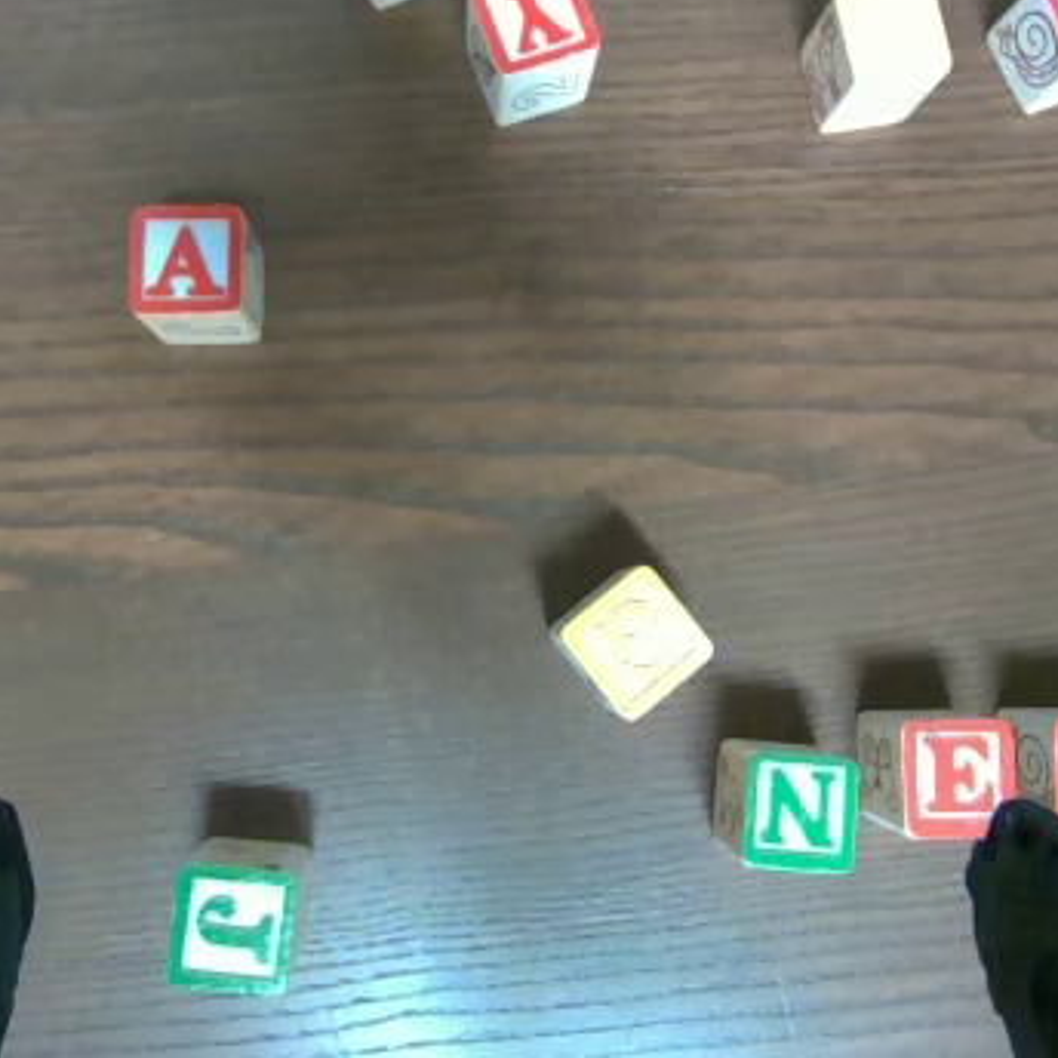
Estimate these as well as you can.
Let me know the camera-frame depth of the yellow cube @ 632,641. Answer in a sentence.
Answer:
The camera sees the yellow cube @ 632,641 at a depth of 26.0 cm.
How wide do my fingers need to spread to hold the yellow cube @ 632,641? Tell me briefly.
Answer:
Measured across, the yellow cube @ 632,641 comes to 3.2 cm.
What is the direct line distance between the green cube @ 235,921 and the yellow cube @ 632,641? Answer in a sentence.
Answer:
The real-world distance between the green cube @ 235,921 and the yellow cube @ 632,641 is approximately 12.2 cm.
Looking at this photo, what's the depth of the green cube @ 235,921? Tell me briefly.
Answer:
The depth of the green cube @ 235,921 is 24.8 cm.
